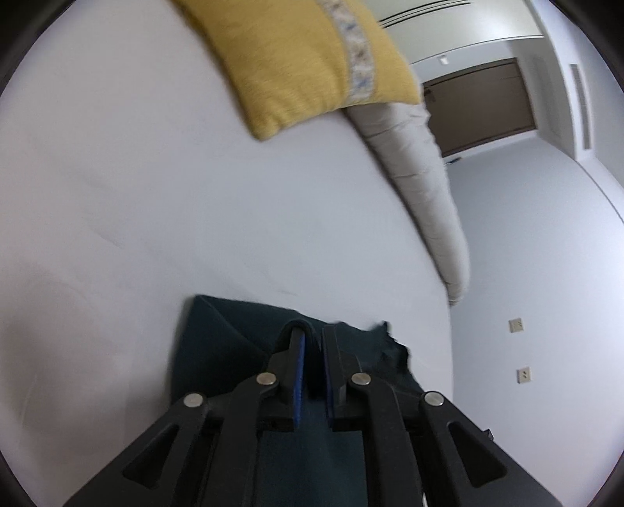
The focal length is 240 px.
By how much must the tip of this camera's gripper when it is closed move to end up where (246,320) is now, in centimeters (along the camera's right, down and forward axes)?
(-3.8, -0.3, 1.0)

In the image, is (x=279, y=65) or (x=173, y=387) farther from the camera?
(x=279, y=65)

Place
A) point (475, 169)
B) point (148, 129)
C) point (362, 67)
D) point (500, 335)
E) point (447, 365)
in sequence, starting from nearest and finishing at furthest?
point (148, 129), point (362, 67), point (447, 365), point (500, 335), point (475, 169)

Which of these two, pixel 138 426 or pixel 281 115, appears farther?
pixel 281 115

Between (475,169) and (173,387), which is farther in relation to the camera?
(475,169)

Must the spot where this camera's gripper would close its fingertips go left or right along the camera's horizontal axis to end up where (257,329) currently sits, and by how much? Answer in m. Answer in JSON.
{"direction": "left", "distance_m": 0.032}

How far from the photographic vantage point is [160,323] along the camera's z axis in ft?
0.36

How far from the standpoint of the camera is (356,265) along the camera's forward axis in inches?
11.76

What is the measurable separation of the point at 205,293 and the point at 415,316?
419 millimetres

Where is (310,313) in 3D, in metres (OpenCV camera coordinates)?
(0.000, 0.039, 0.210)

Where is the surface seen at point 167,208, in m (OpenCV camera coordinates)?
(-0.091, -0.039, 0.128)

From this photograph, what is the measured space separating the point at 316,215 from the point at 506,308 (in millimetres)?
1614

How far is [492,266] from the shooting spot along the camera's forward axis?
1372 mm

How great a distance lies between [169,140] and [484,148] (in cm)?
284.2

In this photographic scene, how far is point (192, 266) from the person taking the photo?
13.6 centimetres

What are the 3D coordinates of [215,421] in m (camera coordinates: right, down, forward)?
(-0.030, 0.049, 0.061)

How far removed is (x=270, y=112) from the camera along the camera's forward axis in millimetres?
203

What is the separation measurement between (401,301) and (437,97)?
2243 millimetres

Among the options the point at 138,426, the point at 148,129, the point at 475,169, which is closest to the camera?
the point at 138,426

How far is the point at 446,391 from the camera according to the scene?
56.3 centimetres

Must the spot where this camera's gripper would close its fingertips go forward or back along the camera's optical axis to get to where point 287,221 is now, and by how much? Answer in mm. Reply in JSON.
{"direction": "forward", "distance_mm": 86}

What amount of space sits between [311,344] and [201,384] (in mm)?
64

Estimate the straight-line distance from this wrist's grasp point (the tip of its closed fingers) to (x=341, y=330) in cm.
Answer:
9.5

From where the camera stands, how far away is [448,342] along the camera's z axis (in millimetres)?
678

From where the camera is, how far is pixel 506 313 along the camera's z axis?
3.787 ft

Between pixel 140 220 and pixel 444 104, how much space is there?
250.7 cm

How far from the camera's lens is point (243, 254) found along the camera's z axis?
0.17 m
